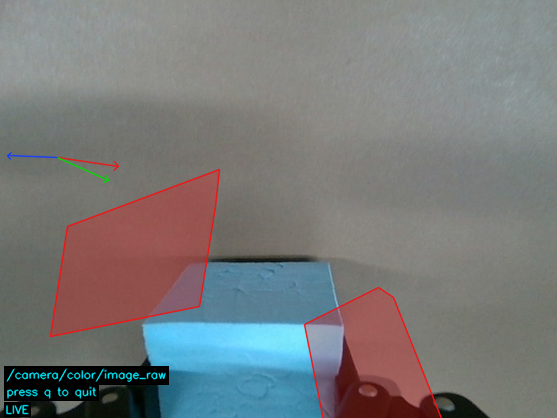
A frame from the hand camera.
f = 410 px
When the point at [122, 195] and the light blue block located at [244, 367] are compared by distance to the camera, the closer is the light blue block located at [244, 367].
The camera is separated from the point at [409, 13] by 16 centimeters.
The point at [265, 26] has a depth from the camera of 16 centimeters.
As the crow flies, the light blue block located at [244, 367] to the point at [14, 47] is 16 centimeters.
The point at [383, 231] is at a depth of 18 centimeters.
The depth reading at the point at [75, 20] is 16 centimeters.
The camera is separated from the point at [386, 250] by 19 centimeters.
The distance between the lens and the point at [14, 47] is 17 centimeters.
